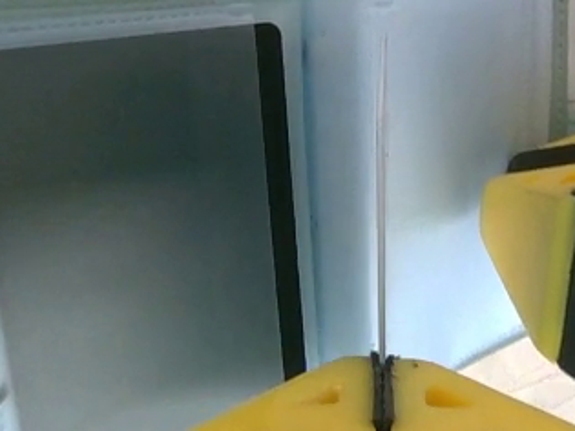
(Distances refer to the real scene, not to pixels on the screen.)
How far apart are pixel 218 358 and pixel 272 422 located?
7.4 cm

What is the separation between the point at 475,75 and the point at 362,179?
41mm

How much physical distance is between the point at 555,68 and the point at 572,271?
0.248 feet

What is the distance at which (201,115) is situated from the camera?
0.432 ft

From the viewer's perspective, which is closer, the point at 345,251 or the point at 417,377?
the point at 417,377

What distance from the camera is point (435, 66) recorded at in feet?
0.494

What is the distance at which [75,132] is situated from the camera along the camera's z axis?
12.3 centimetres

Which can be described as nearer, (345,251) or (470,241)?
(345,251)

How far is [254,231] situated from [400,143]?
36 millimetres

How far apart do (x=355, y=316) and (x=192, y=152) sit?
0.050 meters

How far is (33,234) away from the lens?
0.126 metres

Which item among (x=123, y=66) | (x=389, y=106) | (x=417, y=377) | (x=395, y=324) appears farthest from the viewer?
(x=395, y=324)

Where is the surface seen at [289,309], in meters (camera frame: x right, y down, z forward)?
(0.001, 0.019, 0.153)

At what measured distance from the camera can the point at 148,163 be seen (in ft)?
0.426

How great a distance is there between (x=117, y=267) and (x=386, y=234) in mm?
55

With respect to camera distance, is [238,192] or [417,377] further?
[238,192]

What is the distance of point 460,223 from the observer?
170mm

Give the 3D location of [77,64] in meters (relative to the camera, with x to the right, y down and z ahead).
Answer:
(-0.034, -0.025, 0.120)

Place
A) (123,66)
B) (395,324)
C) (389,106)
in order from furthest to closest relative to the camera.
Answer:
(395,324) > (389,106) > (123,66)

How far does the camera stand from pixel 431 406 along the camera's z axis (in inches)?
3.04

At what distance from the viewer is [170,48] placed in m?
0.126

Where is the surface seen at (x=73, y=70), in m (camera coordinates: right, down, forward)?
(-0.035, -0.024, 0.120)

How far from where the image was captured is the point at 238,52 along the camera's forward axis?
0.432ft
